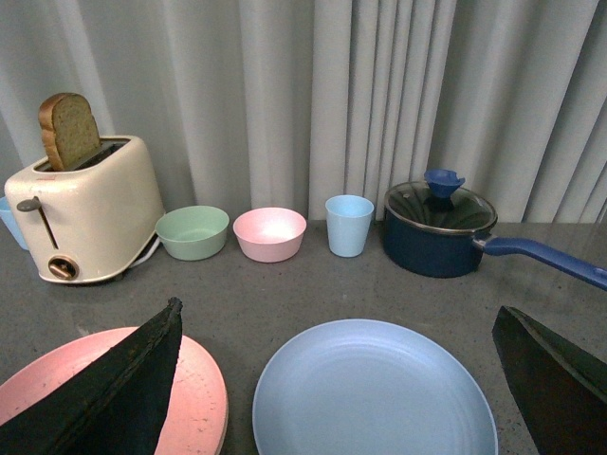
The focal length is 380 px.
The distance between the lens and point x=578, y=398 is 7.2 centimeters.
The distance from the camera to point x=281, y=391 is 38.4 centimeters.
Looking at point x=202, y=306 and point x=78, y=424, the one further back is point x=202, y=306.
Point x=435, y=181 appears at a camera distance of 55.5 centimeters.
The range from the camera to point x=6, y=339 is 45.3 centimeters.
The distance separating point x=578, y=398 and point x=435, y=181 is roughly 51.4 centimeters.
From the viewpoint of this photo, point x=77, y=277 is 51.3 centimeters away.
